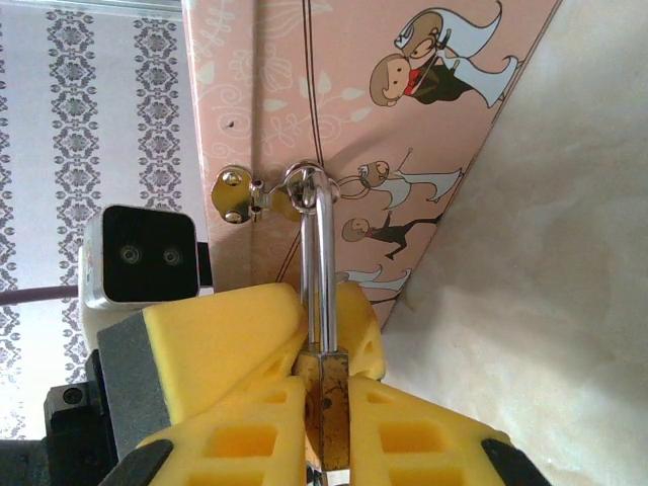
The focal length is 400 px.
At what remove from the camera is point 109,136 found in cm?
128.2

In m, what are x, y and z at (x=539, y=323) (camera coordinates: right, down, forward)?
(0.056, 0.020, 0.103)

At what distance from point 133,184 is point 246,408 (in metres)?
1.383

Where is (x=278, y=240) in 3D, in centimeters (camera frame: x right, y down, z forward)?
(-1.4, -0.2, 12.5)

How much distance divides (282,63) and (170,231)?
11.7 centimetres

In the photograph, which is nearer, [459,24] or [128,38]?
[459,24]

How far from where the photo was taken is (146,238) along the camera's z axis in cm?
17.1

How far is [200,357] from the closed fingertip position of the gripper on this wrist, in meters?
0.031

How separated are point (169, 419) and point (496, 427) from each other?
95 mm

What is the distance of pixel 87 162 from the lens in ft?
4.157

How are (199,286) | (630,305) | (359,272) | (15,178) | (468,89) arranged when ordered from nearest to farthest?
(630,305)
(468,89)
(359,272)
(199,286)
(15,178)

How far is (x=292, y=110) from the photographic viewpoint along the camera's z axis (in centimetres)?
9.4

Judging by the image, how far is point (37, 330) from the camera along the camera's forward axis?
3.944 feet

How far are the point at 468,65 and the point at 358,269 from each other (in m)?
0.083

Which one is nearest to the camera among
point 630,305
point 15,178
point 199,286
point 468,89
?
point 630,305

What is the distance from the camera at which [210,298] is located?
0.329 feet

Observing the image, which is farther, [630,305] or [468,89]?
[468,89]

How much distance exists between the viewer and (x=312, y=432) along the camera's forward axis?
9.0 centimetres

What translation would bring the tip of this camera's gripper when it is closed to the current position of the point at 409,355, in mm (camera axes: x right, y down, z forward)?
(38, 14, 88)

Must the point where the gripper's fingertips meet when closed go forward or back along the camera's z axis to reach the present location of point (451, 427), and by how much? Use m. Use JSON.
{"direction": "back", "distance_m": 0.026}

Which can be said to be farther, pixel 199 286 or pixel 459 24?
pixel 199 286

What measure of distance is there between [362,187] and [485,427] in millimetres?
75

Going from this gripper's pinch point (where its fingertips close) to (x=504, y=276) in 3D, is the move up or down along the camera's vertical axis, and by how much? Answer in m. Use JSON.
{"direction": "up", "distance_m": 0.027}

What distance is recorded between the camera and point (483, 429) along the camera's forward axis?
66 mm

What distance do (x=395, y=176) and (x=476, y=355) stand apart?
6.5cm

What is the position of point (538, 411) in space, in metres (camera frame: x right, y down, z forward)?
(0.057, 0.044, 0.105)

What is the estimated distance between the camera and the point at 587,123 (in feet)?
0.287
